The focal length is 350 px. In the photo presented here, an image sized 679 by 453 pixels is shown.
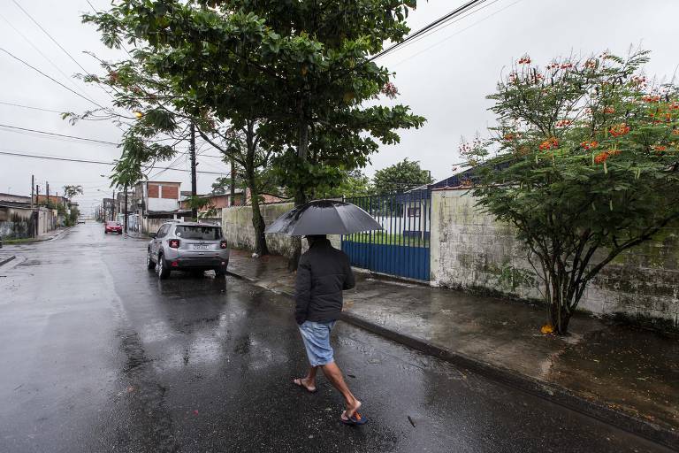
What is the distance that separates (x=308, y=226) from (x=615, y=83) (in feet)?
16.2

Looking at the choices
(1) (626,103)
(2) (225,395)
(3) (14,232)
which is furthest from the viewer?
(3) (14,232)

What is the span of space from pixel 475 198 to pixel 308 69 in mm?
3981

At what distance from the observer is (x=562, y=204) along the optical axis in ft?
12.5

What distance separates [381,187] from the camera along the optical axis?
37.3 metres

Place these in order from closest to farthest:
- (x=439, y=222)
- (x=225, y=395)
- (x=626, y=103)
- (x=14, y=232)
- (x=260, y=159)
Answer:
1. (x=225, y=395)
2. (x=626, y=103)
3. (x=439, y=222)
4. (x=260, y=159)
5. (x=14, y=232)

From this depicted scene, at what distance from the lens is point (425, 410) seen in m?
3.06

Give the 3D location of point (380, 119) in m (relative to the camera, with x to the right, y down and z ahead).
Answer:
(0.92, -2.41, 7.73)

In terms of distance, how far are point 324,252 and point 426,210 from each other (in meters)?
5.41

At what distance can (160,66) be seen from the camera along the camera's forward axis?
650 cm

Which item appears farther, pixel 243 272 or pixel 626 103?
pixel 243 272

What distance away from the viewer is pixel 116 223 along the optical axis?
1665 inches

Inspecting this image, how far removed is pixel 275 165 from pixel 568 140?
6282mm

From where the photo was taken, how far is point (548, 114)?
5.70 meters

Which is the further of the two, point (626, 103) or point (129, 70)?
point (129, 70)

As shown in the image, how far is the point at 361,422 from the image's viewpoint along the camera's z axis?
2.81 m

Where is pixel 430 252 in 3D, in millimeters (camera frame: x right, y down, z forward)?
(2076, 598, 7906)

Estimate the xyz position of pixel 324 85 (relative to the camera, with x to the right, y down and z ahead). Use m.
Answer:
(-0.30, -2.87, 7.02)

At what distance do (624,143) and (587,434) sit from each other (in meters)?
2.78

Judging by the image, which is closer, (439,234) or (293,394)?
(293,394)

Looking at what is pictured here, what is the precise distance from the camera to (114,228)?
4009 centimetres

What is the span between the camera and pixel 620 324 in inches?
201

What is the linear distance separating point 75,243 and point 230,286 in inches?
825
